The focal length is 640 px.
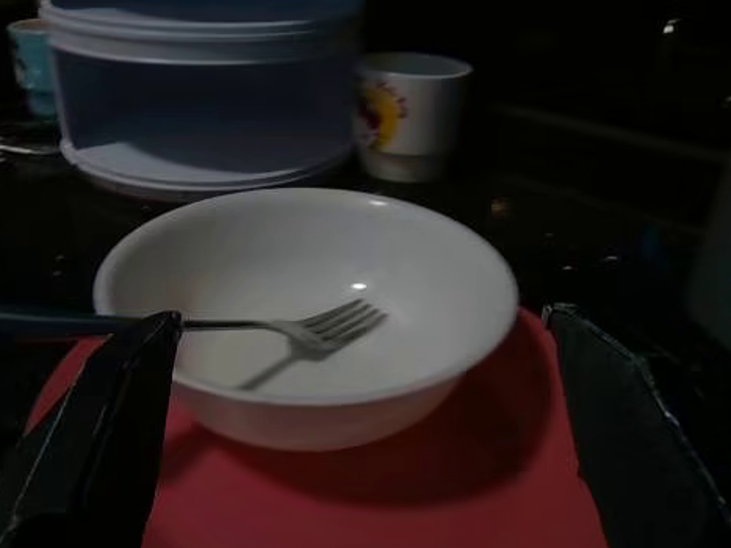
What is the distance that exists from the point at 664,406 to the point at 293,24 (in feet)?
1.209

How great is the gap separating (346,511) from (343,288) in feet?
0.380

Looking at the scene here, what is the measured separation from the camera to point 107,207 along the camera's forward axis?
402 mm

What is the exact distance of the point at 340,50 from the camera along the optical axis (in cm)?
42.7

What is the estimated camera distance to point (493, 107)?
0.483 metres

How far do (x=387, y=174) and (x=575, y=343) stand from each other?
1.245ft

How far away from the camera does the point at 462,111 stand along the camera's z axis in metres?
0.469

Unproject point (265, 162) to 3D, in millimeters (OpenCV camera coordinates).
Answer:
(-72, -81, 445)

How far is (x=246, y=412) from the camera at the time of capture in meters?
0.190

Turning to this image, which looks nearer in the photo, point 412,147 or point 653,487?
point 653,487

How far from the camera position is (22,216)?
378mm

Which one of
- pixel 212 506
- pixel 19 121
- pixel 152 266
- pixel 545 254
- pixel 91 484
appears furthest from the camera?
pixel 19 121

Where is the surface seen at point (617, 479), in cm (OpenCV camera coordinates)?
(3.3, 2.7, 8.7)

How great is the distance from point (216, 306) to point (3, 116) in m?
0.405

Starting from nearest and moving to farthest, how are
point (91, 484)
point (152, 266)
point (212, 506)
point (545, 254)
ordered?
point (91, 484), point (212, 506), point (152, 266), point (545, 254)

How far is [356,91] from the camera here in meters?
0.461

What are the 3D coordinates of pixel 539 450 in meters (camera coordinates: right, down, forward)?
(0.059, 0.060, 0.226)

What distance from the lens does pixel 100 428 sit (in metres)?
0.072

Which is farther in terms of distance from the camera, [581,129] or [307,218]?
[581,129]

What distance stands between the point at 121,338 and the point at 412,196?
0.375 metres

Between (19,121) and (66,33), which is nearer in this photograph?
(66,33)

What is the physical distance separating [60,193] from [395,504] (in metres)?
0.328

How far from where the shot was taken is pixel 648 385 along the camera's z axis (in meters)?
0.082
